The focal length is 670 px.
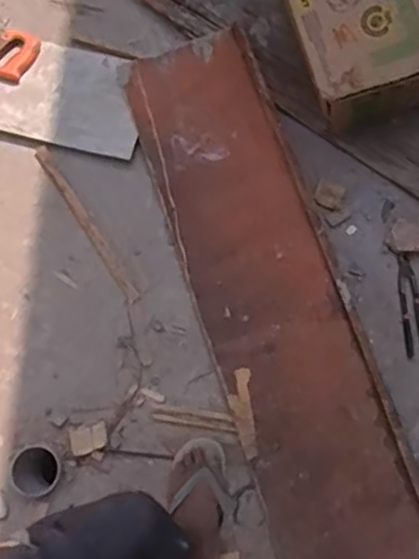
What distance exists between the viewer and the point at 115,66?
1.53 metres

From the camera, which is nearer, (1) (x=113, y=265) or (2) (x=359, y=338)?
(2) (x=359, y=338)

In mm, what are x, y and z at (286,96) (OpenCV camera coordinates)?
(173, -410, 1476)

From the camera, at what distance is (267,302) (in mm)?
1405

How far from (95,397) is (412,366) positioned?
0.67 meters

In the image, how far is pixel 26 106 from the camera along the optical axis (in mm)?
1548

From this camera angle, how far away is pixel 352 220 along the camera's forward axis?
1468 mm

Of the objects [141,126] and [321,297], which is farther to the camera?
[141,126]

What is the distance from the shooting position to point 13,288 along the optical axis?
1.49 m

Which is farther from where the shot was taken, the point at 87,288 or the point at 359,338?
the point at 87,288

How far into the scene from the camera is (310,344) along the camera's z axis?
4.488 ft

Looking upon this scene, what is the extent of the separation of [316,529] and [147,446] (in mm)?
376

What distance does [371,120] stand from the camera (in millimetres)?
1442

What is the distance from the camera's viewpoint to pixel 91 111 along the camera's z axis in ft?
5.01

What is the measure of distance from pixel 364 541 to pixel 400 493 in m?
0.12

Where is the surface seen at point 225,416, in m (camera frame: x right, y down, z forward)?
(0.034, 0.280, 1.386)

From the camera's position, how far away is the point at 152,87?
1517 millimetres

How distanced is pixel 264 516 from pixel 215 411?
22.8cm

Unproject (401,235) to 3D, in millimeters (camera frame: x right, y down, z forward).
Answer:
(422, -98, 1438)

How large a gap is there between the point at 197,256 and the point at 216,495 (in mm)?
492

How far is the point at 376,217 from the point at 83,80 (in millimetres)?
734
